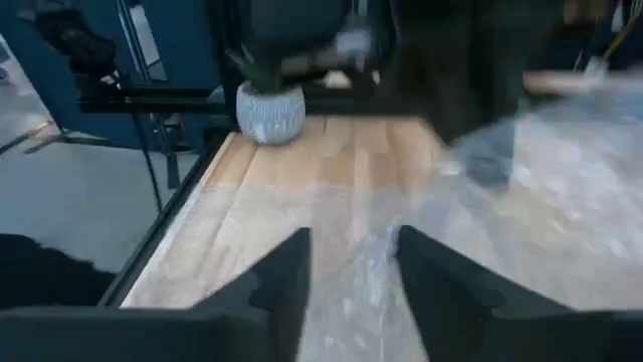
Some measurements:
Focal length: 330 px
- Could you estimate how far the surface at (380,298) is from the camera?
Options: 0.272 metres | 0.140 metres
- 0.272 metres
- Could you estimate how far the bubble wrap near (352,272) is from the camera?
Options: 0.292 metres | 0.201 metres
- 0.292 metres
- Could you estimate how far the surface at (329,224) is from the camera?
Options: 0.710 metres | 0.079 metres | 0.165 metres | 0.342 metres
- 0.342 metres
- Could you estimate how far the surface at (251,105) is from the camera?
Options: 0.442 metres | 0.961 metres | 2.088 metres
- 0.442 metres
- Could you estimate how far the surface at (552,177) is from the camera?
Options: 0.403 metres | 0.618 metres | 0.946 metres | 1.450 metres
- 0.403 metres
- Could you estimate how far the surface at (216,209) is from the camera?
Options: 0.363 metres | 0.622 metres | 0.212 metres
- 0.363 metres
